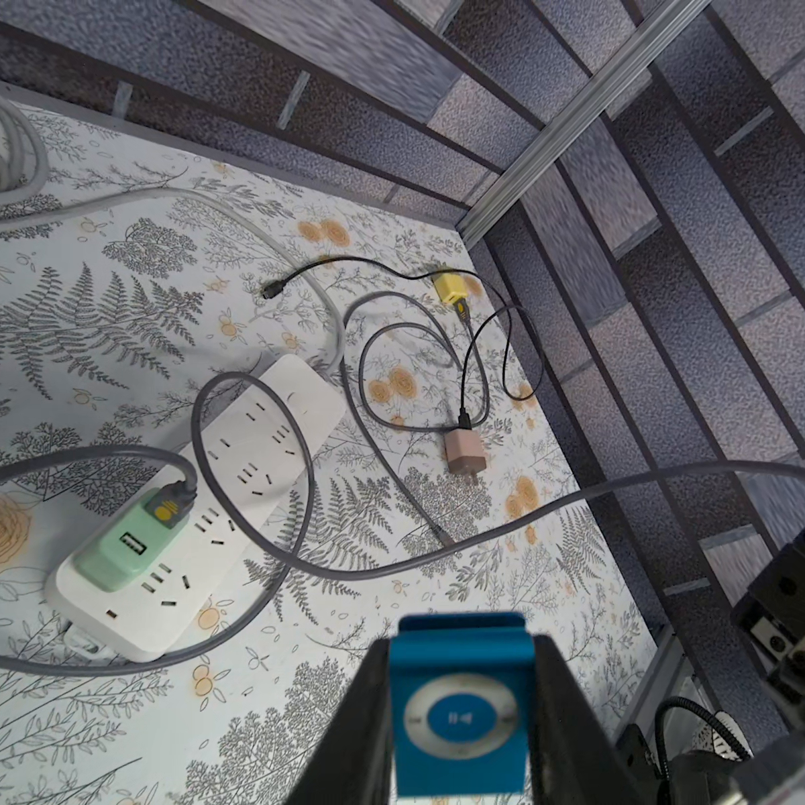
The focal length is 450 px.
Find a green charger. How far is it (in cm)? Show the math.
Location: (124, 551)
Opposite edges: (120, 515), (157, 558)
Size in the image = sqrt((157 - 120)**2 + (558 - 515)**2) = 57 px
Real size ~ 2.7 cm
Depth = focal length * real size / size in the image = 450 * 2.7 / 57 = 21.3 cm
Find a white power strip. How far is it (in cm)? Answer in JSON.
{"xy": [137, 618], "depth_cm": 25.0}
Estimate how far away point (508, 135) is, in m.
0.72
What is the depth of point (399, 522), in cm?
43.8
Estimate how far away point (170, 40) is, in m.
0.41
